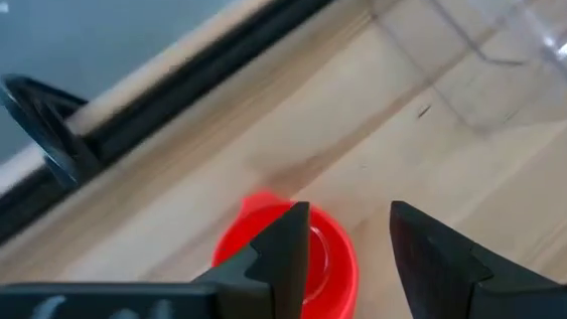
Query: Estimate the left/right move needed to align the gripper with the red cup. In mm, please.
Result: left by 6 millimeters
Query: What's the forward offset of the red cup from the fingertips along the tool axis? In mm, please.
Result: around 50 millimeters
